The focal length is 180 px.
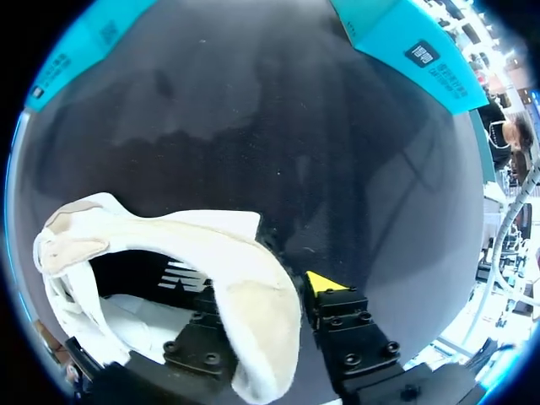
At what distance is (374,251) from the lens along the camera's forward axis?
17.9 cm

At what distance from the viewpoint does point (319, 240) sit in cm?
16.3

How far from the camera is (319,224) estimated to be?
0.535 ft

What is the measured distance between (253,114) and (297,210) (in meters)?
0.098

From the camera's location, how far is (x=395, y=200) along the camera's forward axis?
0.186 metres

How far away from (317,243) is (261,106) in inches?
5.54

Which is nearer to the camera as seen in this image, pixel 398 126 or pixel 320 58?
pixel 320 58

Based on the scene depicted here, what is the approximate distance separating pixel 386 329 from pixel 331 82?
1.169 feet

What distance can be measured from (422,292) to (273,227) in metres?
0.291

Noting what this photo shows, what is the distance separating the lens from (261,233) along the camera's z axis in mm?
151

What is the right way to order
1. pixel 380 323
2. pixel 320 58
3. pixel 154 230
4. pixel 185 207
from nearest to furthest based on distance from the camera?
pixel 154 230
pixel 185 207
pixel 320 58
pixel 380 323

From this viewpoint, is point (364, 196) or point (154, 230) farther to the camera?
point (364, 196)

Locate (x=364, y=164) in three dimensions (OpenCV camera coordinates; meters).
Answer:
(0.089, -0.047, 0.174)

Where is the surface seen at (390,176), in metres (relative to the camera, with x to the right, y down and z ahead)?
(0.130, -0.037, 0.184)

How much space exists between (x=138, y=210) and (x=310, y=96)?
0.675 ft

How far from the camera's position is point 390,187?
184 mm

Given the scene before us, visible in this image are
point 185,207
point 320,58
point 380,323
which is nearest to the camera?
point 185,207

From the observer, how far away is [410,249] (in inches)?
7.73

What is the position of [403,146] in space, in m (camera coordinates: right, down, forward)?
(0.166, -0.084, 0.191)

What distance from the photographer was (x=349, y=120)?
17.0cm

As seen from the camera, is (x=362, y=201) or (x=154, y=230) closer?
(x=154, y=230)

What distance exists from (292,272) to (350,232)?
0.233 ft

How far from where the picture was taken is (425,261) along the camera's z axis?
0.209m
